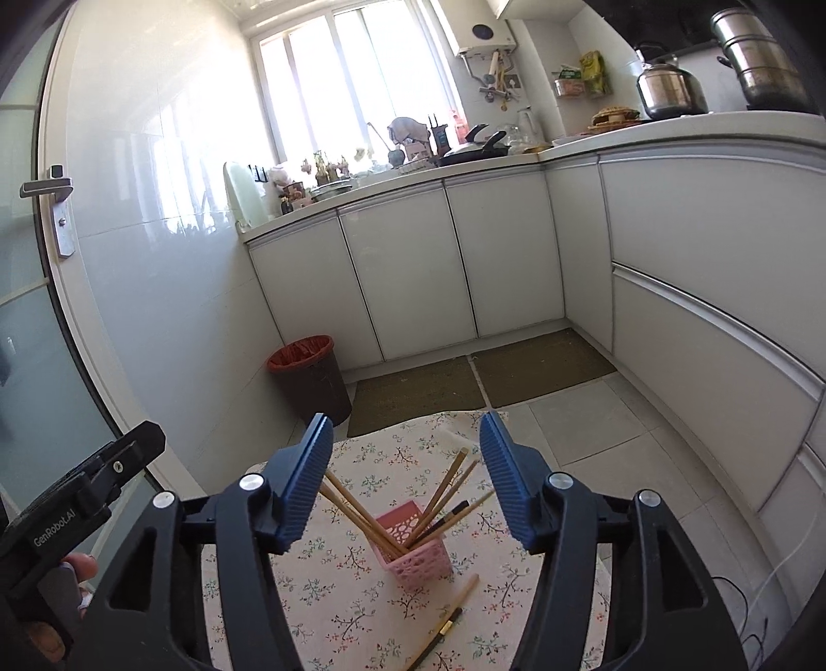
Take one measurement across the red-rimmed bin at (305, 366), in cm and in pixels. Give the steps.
Actual size ~ 22.0 cm
Edges: (282, 392), (341, 375)
Apparent size = sqrt((341 - 282)**2 + (392 - 375)**2) = 61 px
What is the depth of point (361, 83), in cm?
135.6
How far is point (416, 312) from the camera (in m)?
1.228
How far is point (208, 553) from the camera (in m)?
0.395
